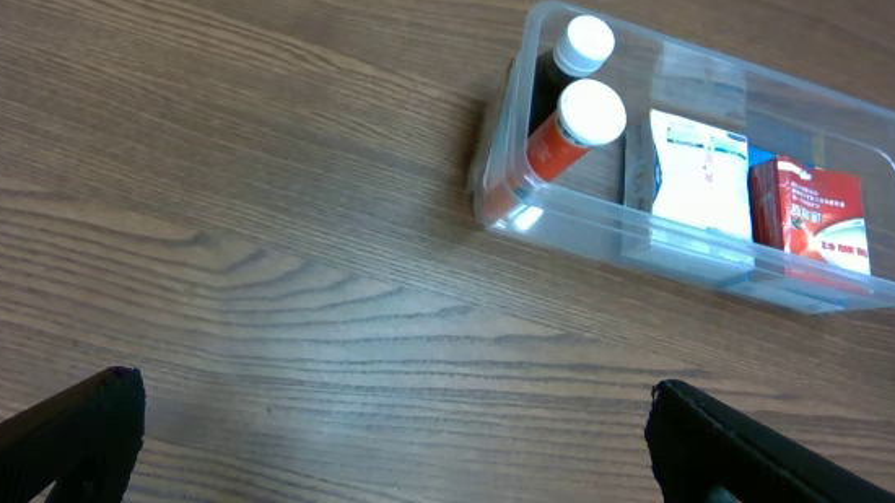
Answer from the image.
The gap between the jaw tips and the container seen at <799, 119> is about 16.3 in.
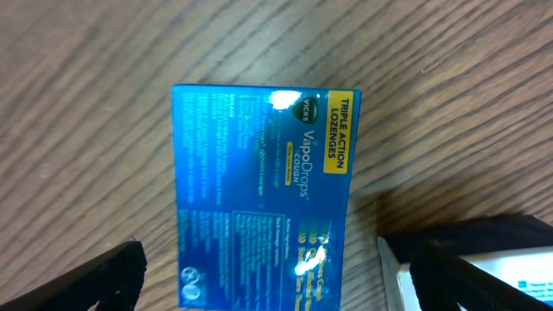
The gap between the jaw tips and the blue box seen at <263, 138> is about 1.9 in.
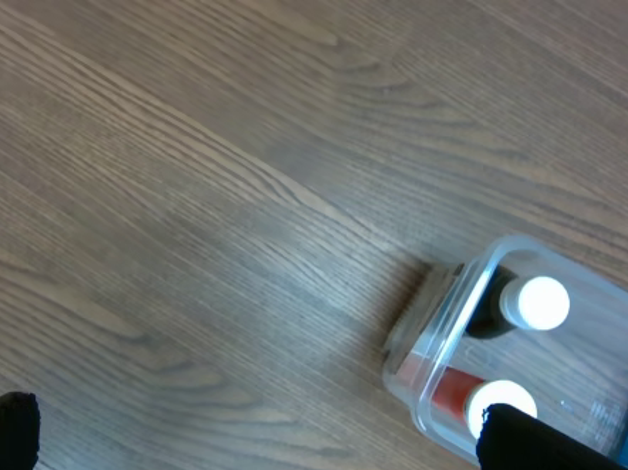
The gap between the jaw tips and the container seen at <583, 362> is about 15.3 in.
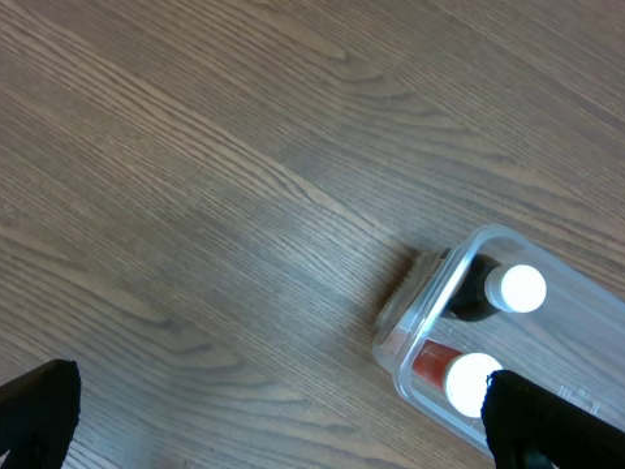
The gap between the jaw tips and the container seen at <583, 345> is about 15.9 in.
